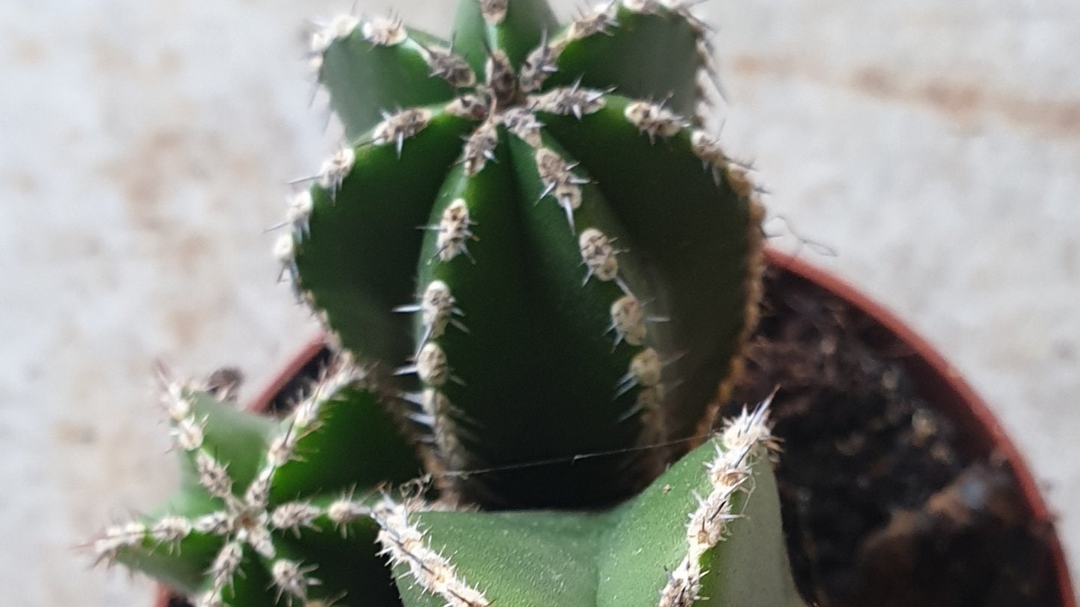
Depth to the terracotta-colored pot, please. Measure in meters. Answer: About 0.287 meters
